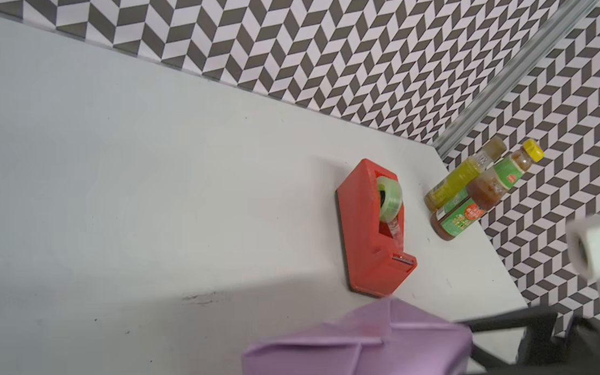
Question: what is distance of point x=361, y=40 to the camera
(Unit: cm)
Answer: 61.5 centimetres.

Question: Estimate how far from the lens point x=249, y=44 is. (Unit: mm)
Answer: 555 millimetres.

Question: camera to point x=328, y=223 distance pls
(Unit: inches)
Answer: 18.9 inches.

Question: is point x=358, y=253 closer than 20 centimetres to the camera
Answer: No.

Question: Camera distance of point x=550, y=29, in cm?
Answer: 71.8 centimetres.

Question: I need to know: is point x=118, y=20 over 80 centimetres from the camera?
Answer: No.

